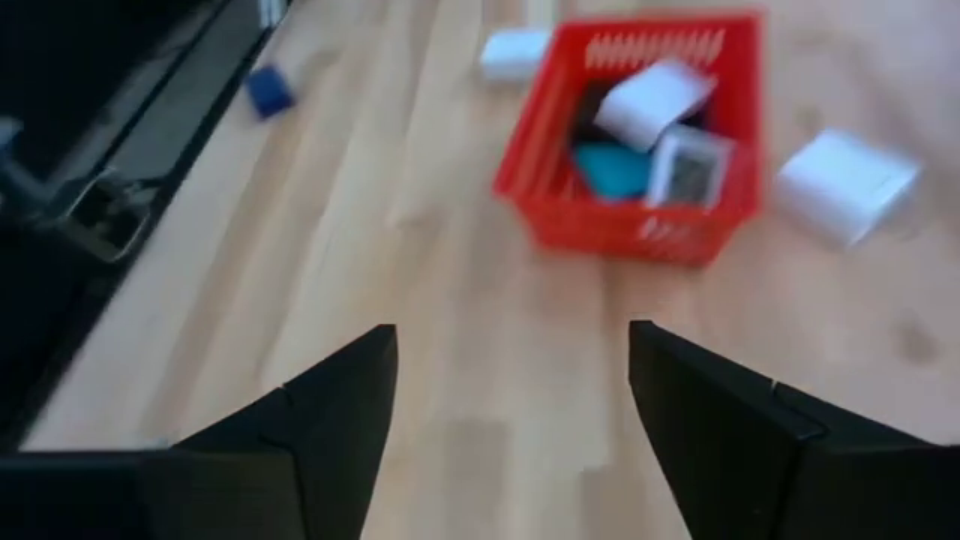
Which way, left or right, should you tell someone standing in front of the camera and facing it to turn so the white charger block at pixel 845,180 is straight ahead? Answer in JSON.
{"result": "left"}
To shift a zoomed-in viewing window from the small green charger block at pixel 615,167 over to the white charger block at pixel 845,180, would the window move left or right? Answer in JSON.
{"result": "right"}
